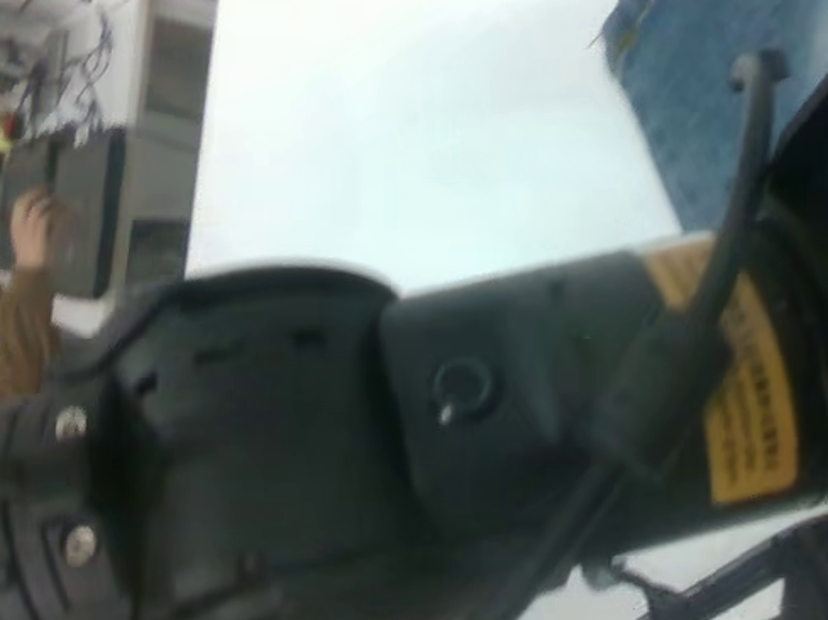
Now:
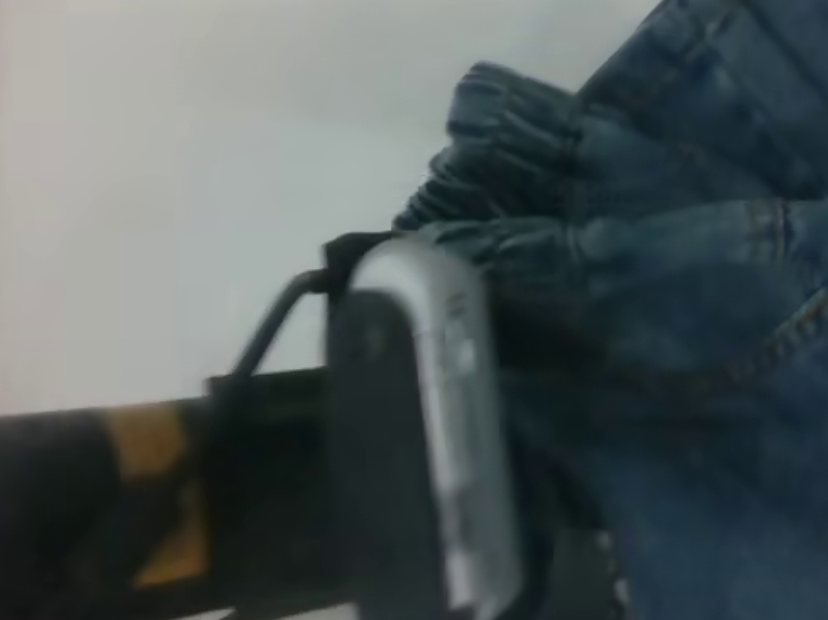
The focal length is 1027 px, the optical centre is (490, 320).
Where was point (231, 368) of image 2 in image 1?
hidden
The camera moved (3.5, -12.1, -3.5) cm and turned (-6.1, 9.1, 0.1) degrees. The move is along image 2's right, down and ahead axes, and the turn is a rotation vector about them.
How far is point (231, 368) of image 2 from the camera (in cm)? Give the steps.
In image 1: hidden, so can't triangulate
Estimated depth ≈ 58.2 cm
